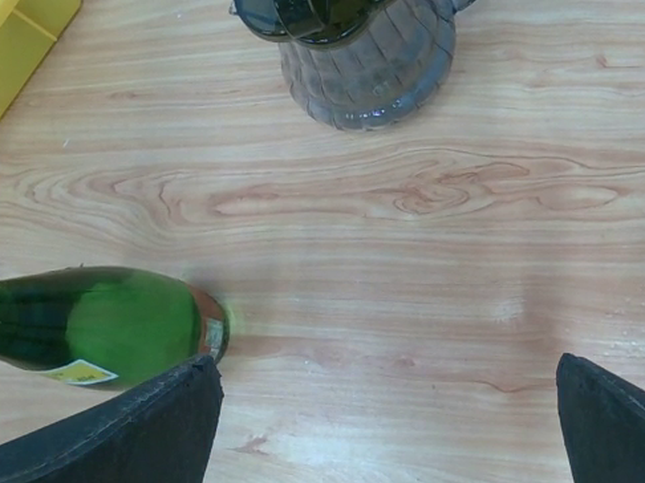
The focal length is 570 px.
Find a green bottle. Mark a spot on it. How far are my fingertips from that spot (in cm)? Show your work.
Where the fingertips would meet: at (365, 368), depth ≈ 14.9 cm
Green bottle: at (90, 325), depth ≈ 26.0 cm
Forward = object depth - fingertip depth = 26.0 - 14.9 = 11.1 cm
Right of the fingertips ≈ -13.1 cm
Down from the fingertips ≈ -0.6 cm
Total distance = sqrt(forward^2 + right^2 + down^2) = sqrt(11.1^2 + (-13.1)^2 + (-0.6)^2) = 17.2 cm
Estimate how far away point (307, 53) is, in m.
0.30
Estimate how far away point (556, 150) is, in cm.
33.3
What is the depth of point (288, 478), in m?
0.35
